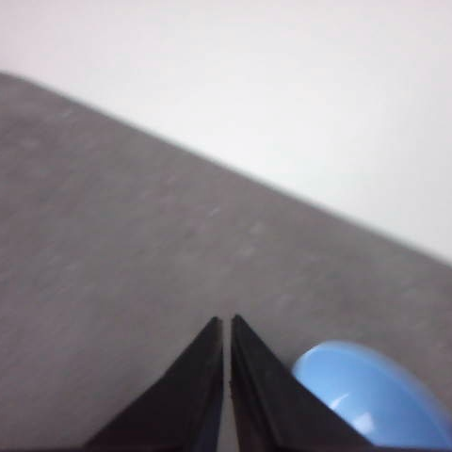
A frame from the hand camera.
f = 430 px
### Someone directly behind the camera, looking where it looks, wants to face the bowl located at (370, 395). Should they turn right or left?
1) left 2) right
2) right

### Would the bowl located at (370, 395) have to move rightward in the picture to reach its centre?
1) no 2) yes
1) no

